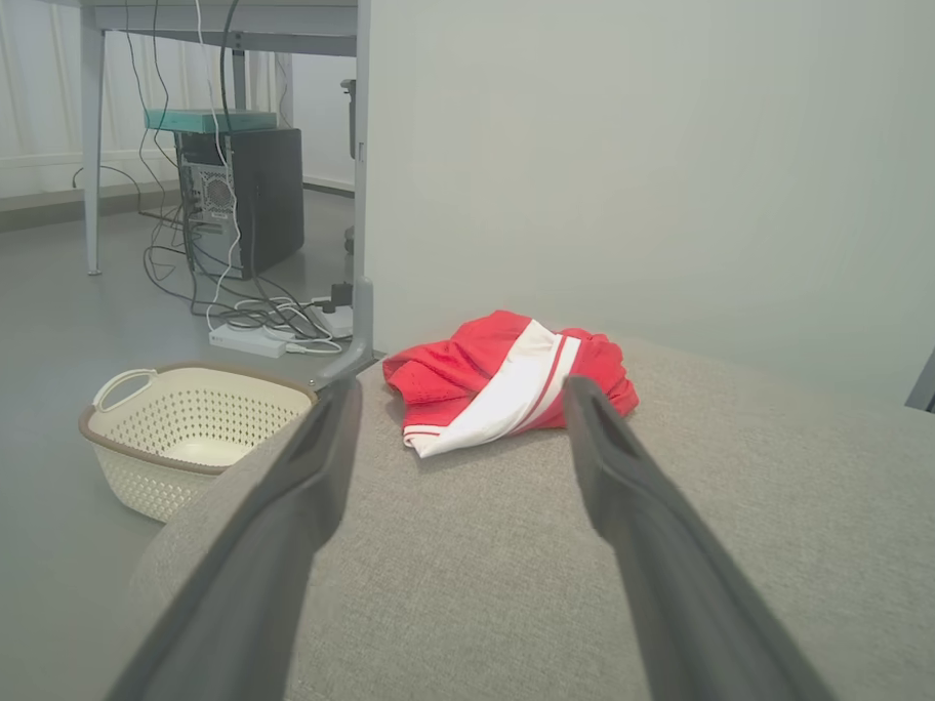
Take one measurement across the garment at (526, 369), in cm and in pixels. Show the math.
Real size ≈ 16.5 cm
Edges: (402, 396), (621, 350)
Apparent size = √((621 − 402)² + (396 − 350)²) = 224 px
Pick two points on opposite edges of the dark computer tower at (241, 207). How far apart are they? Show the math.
Real size ≈ 45.4 cm
Edges: (238, 132), (244, 279)
Apparent size = √((244 − 238)² + (279 − 132)²) = 147 px
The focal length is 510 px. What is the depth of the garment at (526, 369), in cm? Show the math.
Distance = focal length × real size ÷ apparent size = 510 × 16.5 ÷ 224 = 37.6 cm
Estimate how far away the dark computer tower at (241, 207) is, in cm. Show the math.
Distance = focal length × real size ÷ apparent size = 510 × 45.4 ÷ 147 = 157.5 cm
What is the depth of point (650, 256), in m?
0.802
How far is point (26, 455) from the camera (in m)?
0.842
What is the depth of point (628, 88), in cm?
72.8
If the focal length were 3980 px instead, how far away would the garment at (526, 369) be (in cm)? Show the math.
Distance = focal length × real size ÷ apparent size = 3980 × 16.5 ÷ 224 = 293.2 cm
